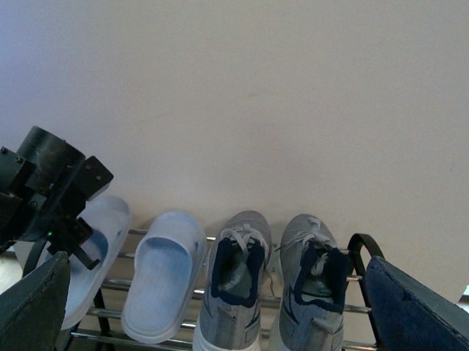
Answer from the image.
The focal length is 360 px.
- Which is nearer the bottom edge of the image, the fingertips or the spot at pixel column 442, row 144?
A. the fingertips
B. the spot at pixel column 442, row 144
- A.
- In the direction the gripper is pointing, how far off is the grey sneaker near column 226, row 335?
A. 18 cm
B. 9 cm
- A.
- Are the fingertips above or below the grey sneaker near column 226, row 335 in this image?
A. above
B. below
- A.
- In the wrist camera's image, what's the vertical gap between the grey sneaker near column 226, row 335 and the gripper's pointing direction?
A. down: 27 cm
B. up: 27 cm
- A.
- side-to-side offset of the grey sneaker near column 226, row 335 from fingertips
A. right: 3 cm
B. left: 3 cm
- A.
